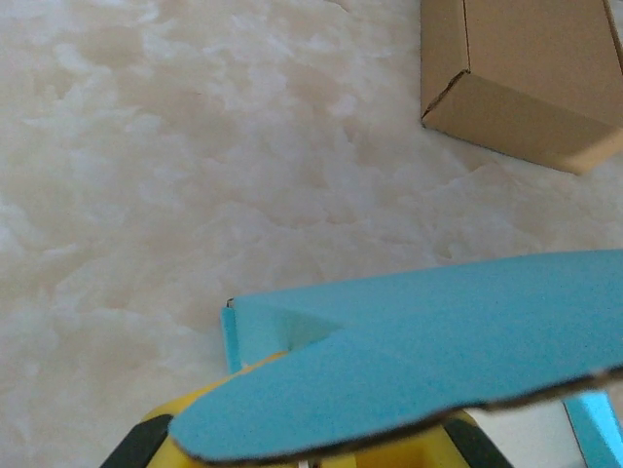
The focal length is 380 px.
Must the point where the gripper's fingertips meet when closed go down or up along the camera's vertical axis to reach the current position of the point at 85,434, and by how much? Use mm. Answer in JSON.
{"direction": "down", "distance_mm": 51}

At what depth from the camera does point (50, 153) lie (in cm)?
20.4

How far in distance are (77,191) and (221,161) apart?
3.12 inches

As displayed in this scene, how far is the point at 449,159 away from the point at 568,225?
0.353 feet

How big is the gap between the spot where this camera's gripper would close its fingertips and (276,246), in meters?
0.13

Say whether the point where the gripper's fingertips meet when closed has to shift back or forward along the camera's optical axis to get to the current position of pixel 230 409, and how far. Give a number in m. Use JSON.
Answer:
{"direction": "back", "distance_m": 0.028}

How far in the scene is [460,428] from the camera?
0.06m

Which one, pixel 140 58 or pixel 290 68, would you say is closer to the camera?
pixel 140 58

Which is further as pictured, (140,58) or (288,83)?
(288,83)

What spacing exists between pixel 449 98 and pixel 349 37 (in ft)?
0.32

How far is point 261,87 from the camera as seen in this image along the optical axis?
259 millimetres

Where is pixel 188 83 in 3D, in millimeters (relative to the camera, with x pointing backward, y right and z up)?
(-244, -75, 98)

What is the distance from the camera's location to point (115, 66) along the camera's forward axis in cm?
23.4

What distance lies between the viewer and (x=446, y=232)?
257 mm

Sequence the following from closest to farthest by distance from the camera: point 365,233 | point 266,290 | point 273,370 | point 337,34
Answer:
point 273,370, point 266,290, point 365,233, point 337,34

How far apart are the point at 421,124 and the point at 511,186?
0.08m

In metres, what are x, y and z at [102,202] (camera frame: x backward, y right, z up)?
(-0.203, -0.108, 0.019)

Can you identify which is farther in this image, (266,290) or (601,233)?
(601,233)

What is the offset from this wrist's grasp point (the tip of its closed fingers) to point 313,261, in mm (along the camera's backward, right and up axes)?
(-129, 4, 20)

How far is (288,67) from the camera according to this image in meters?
0.27

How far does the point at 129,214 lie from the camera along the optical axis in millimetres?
204

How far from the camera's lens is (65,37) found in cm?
23.2

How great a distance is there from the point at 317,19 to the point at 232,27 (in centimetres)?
7.1

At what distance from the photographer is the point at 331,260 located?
22.6 cm

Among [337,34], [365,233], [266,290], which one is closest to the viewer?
[266,290]

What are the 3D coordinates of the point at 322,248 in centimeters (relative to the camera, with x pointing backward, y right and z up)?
(-22.8, 1.0, -0.6)

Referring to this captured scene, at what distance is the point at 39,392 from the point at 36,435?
17 millimetres
